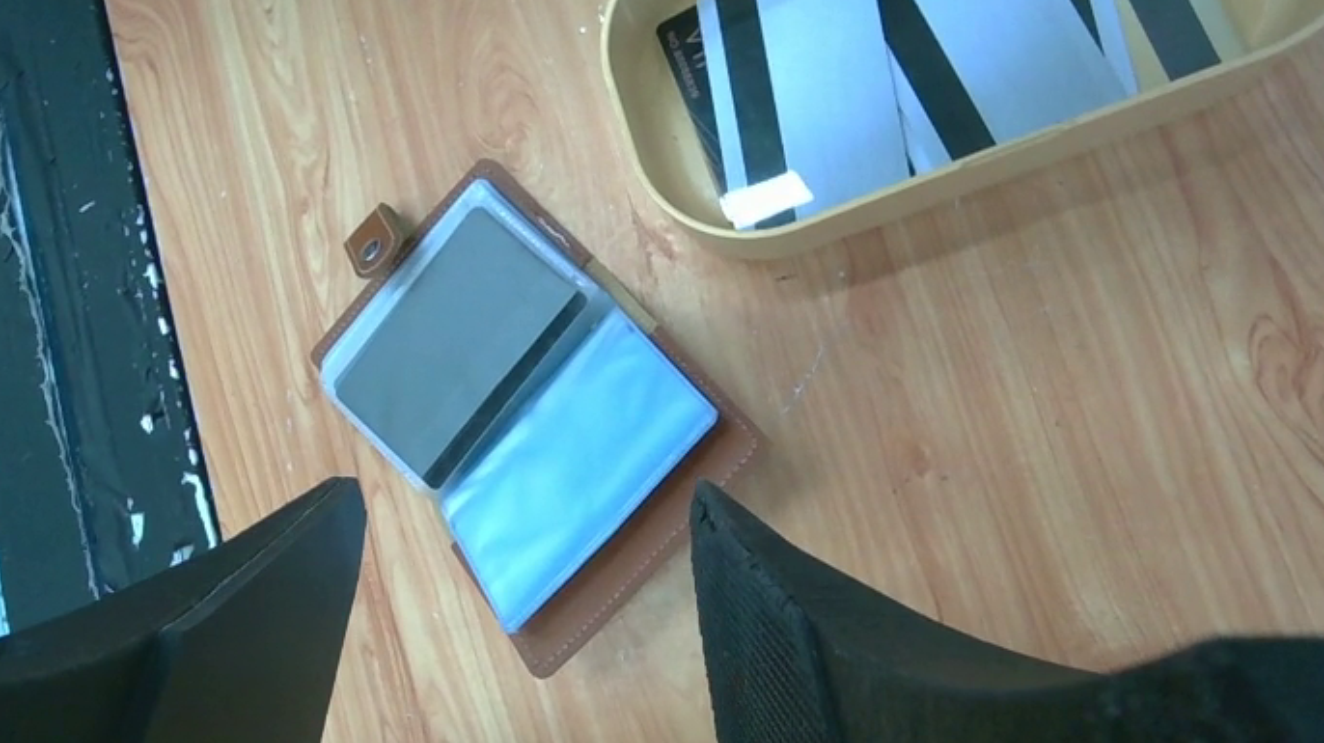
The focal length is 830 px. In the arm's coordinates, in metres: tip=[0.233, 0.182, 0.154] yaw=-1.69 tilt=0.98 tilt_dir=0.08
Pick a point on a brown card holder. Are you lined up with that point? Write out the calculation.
Brown card holder: at (616, 570)
Where the gripper would land if lowered vertically: (629, 485)
Error right in the image ≈ -0.005 m
Error up in the image ≈ -0.026 m
Image right, in the arm's axes = (cos(yaw), sin(yaw)) = (cos(-1.69), sin(-1.69)) = (-0.119, -0.993)
Image up, in the arm's axes = (-sin(yaw), cos(yaw)) = (0.993, -0.119)
Move = error right × image right + error up × image up = -0.005 × (-0.119, -0.993) + (-0.026) × (0.993, -0.119) = (-0.025, 0.008) m
New position = tip + move = (0.233, 0.182) + (-0.025, 0.008) = (0.208, 0.190) m
Distance to move = √((-0.025)² + 0.008²) = 0.026 m
Lined up (within 0.02 m)? 0.026 ≥ 0.02, so no
